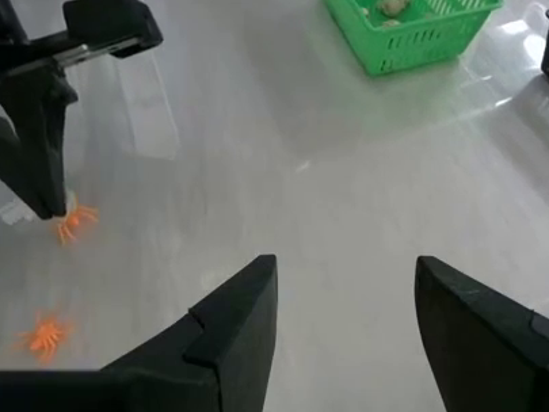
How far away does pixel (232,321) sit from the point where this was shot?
About 72 millimeters
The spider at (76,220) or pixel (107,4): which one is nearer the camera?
Pixel (107,4)
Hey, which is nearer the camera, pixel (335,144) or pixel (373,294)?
Pixel (373,294)
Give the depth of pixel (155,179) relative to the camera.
About 321 millimeters
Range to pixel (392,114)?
About 342 millimeters
